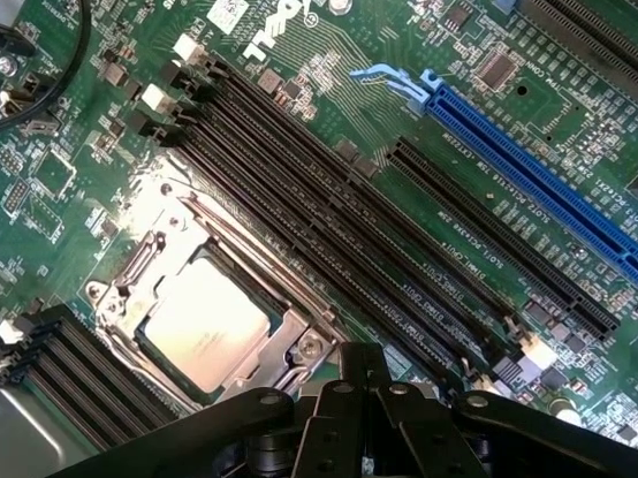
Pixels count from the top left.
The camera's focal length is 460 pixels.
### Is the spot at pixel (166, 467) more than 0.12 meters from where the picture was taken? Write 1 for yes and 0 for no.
0

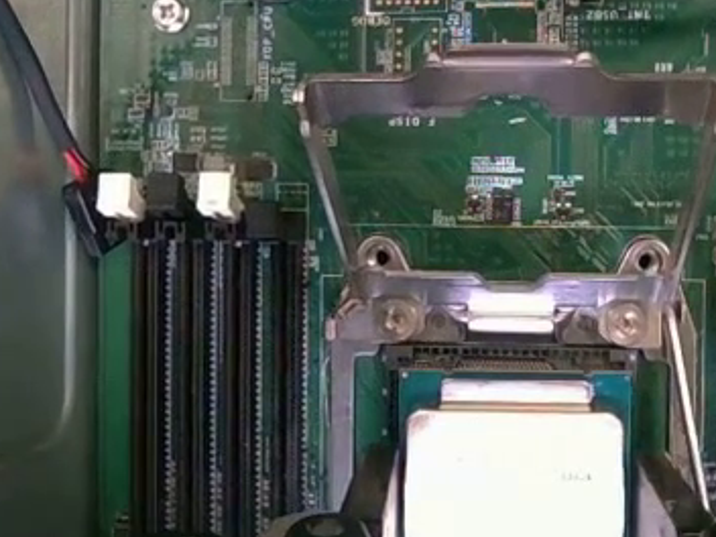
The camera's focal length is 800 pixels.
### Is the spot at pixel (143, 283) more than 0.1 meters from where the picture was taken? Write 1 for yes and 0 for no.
1

